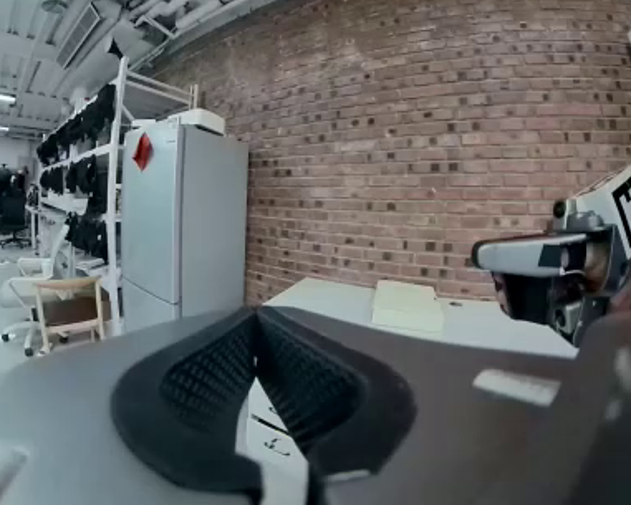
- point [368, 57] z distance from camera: 106 centimetres
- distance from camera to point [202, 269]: 118 centimetres
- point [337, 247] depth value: 135 centimetres
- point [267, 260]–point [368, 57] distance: 130 centimetres
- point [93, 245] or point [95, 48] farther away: point [95, 48]
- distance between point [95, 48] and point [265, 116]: 212 centimetres
